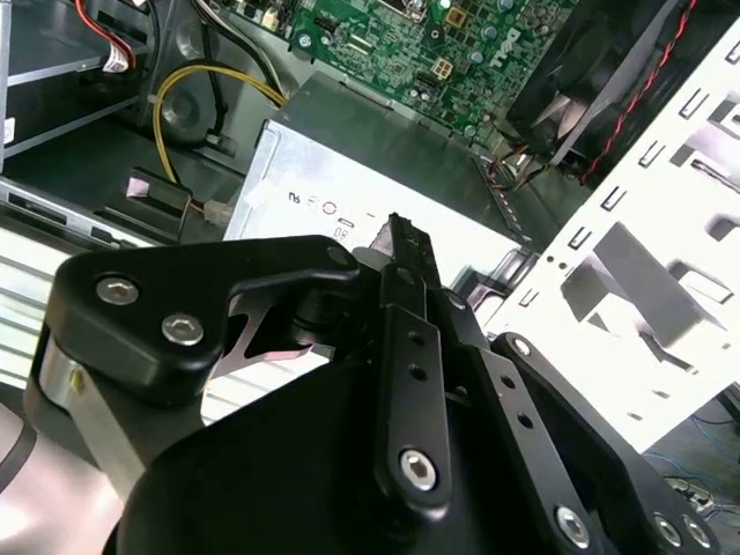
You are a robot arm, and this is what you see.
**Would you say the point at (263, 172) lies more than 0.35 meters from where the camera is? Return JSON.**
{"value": false}

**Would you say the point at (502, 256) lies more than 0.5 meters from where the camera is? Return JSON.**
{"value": false}

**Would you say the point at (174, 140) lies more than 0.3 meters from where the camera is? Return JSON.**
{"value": true}

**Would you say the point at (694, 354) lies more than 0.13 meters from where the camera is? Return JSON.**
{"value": true}

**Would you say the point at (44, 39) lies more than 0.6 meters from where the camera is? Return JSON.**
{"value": false}

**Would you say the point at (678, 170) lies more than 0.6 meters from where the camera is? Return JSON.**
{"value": false}

